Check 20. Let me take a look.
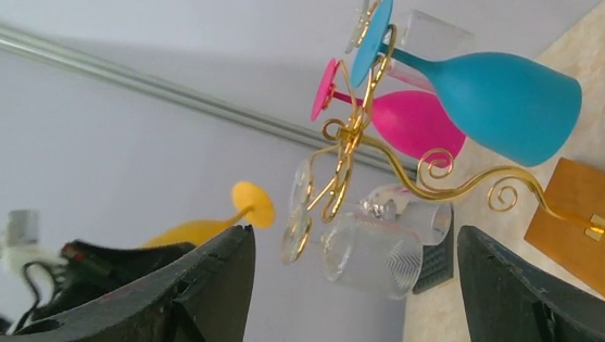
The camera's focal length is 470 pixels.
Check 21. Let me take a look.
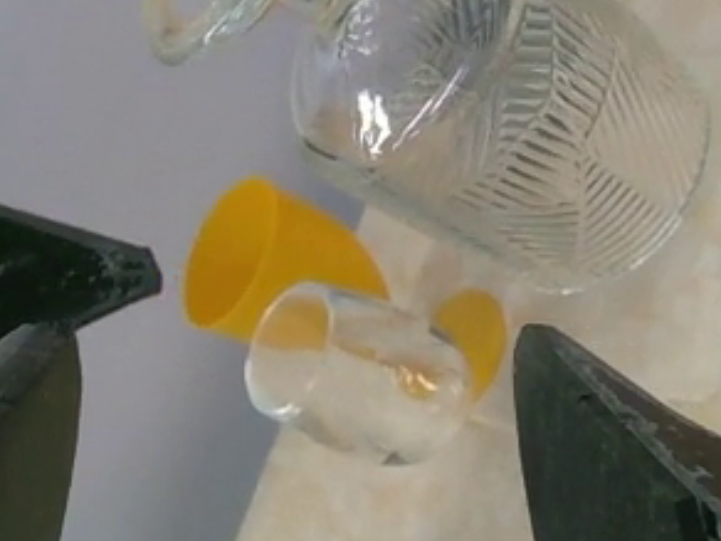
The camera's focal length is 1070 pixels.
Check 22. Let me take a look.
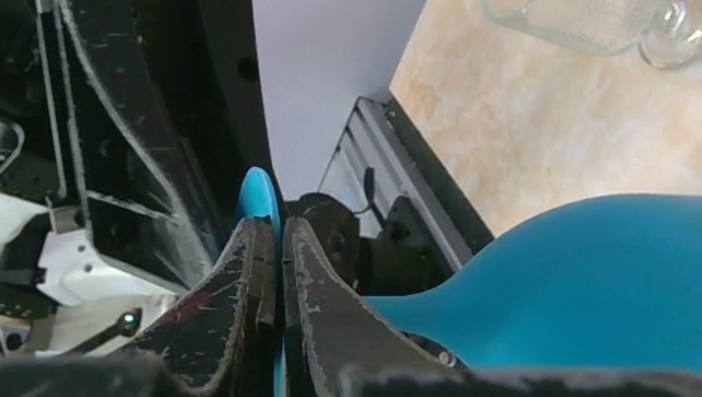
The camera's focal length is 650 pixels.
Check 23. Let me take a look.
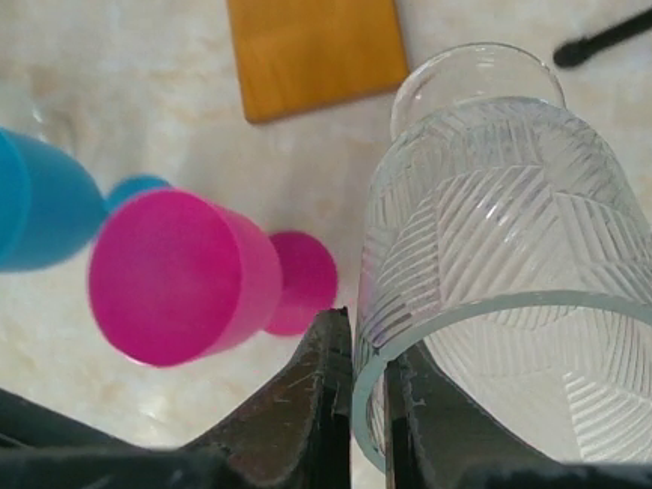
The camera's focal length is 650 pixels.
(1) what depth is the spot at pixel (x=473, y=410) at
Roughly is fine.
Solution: That's 9 cm.
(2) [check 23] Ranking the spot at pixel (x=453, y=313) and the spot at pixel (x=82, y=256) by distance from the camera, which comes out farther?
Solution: Looks like the spot at pixel (x=82, y=256).
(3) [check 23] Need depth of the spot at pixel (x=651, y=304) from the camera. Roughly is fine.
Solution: The camera is 10 cm from the spot at pixel (x=651, y=304).
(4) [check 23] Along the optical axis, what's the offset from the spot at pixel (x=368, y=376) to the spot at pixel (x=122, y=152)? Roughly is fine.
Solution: The spot at pixel (x=122, y=152) sits 41 cm further back.
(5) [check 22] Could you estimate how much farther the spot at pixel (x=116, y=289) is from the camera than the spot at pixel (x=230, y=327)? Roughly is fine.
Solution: By about 45 cm.
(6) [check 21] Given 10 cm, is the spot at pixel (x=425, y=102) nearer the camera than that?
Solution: no
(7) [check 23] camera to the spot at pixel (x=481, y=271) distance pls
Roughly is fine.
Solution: Depth: 11 cm.
